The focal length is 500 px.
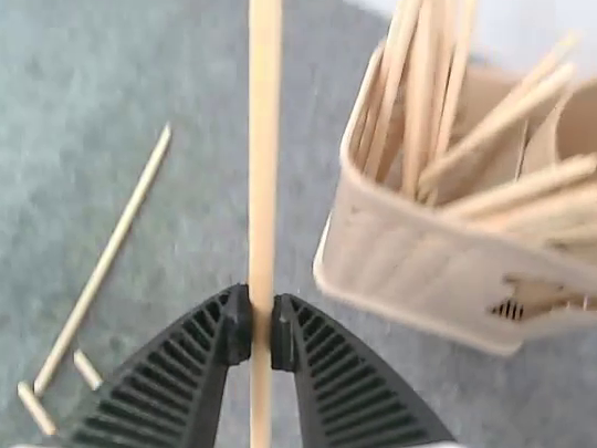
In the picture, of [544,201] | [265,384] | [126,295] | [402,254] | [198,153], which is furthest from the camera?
[198,153]

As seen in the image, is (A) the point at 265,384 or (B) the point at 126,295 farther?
(B) the point at 126,295

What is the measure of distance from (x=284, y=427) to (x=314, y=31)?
30.1 centimetres

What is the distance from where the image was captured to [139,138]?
0.366 metres

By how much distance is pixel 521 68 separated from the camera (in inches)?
15.75

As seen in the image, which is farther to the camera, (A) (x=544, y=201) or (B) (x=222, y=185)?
(B) (x=222, y=185)

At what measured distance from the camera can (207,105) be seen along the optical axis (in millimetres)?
379

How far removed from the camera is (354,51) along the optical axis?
404mm

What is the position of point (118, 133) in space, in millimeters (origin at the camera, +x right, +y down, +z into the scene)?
(-132, -67, 367)

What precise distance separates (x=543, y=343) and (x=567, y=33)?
220 mm

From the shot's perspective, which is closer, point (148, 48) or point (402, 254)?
point (402, 254)

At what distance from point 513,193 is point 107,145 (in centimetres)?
28.7

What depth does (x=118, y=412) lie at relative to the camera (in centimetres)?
8.8

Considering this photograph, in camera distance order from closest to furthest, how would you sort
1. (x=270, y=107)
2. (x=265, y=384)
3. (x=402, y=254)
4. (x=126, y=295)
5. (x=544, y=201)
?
(x=270, y=107) → (x=265, y=384) → (x=544, y=201) → (x=402, y=254) → (x=126, y=295)

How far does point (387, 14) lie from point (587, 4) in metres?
0.149

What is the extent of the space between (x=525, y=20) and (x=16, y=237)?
389 millimetres

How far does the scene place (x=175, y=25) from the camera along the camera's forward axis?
1.326ft

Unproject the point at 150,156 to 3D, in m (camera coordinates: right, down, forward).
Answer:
(-0.107, -0.049, 0.362)

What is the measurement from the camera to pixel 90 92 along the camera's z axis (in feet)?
1.241

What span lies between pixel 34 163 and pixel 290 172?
0.181 meters

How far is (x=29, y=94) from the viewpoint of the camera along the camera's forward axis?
1.234 feet

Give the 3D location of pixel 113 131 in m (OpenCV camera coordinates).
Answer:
(-0.136, -0.068, 0.367)

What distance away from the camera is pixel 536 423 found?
30.5 cm
